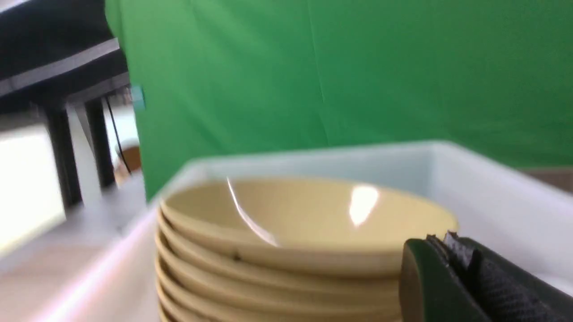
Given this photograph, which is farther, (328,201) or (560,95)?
(560,95)

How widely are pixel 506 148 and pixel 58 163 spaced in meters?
0.941

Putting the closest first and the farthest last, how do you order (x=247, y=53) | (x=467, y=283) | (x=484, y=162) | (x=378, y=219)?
(x=467, y=283), (x=378, y=219), (x=484, y=162), (x=247, y=53)

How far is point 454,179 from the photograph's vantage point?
55.1 cm

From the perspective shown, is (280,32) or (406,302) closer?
(406,302)

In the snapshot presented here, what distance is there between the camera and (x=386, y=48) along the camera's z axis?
0.647 meters

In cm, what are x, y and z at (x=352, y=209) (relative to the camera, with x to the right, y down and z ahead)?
(6.2, 4.2, 39.0)

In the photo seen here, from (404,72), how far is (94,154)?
0.916 m

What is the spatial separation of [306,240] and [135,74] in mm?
475

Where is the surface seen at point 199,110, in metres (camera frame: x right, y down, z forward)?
(-0.152, -0.096, 0.695)

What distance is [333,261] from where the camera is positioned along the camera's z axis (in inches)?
8.13

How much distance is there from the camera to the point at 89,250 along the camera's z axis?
0.698 metres

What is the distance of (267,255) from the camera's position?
0.699ft

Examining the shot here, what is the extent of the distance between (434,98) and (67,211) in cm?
85.3

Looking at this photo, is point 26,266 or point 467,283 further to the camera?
point 26,266

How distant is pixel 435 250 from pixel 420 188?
547 mm

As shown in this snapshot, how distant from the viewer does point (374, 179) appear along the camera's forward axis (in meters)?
0.630

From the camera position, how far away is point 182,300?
0.230 m

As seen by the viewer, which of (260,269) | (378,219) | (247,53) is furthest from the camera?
(247,53)

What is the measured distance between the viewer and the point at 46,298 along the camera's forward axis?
1.759 ft

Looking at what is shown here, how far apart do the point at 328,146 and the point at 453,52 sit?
24.6 centimetres

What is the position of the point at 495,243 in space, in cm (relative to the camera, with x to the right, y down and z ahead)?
(23.0, 8.6, 45.2)

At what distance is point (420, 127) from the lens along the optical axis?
0.675 meters
